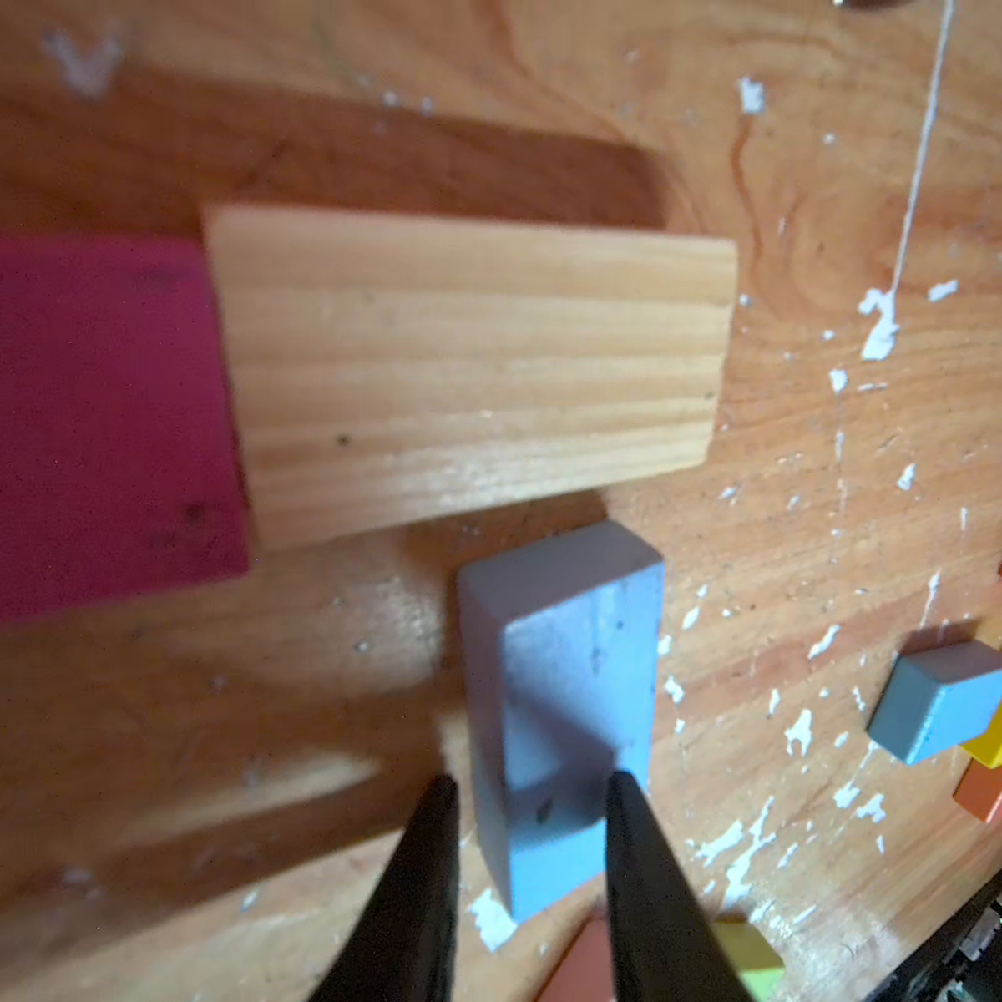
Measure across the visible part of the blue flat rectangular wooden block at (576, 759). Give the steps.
True size ≈ 6.0 cm
Endpoints: (556, 535), (588, 881)
Size in the image = √((588 - 556)² + (881 - 535)²) = 347 px
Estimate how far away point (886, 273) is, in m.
0.109
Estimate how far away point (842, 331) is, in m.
0.108
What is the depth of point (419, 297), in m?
0.053
